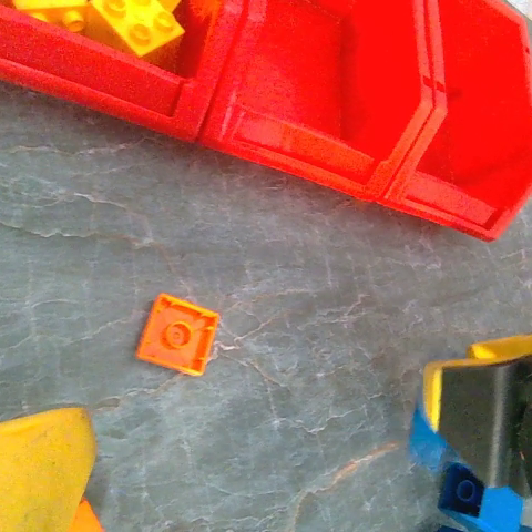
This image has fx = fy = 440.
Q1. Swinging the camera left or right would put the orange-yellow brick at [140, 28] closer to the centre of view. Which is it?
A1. left

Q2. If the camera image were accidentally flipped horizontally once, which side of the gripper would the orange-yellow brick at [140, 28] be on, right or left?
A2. right

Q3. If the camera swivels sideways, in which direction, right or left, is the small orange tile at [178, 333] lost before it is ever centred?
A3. right

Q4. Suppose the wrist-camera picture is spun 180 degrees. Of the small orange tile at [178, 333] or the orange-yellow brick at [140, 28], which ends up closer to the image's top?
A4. the small orange tile

